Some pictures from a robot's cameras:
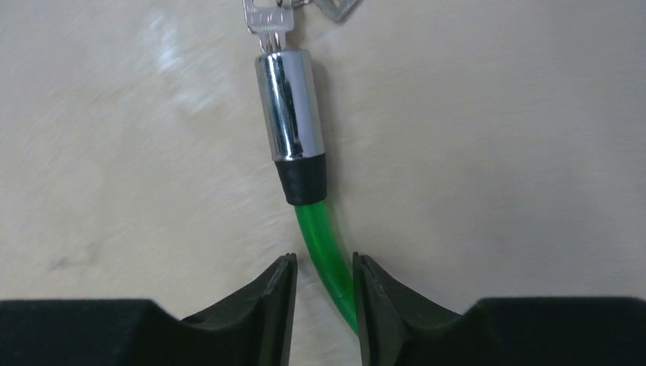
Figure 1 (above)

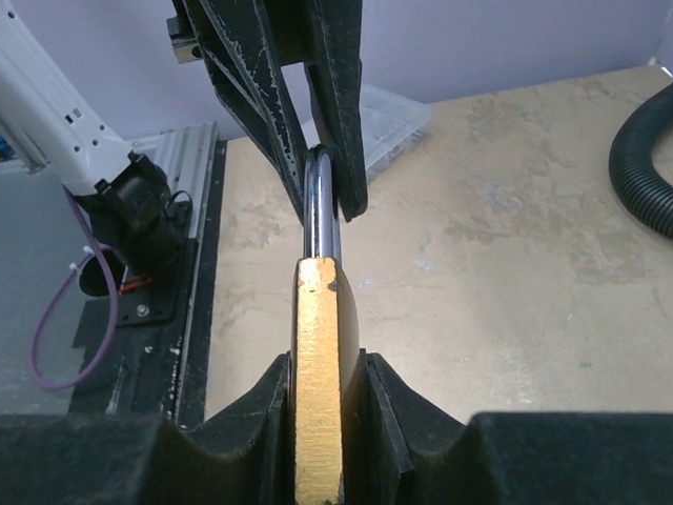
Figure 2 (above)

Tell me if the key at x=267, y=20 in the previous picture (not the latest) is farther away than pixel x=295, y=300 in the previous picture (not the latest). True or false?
False
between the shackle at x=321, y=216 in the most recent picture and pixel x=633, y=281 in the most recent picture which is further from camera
Pixel x=633, y=281 in the most recent picture is further away.
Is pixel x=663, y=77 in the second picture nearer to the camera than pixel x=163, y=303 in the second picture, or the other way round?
That would be pixel x=163, y=303 in the second picture.
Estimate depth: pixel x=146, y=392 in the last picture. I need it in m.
Pixel x=146, y=392 in the last picture sits about 0.470 m away.
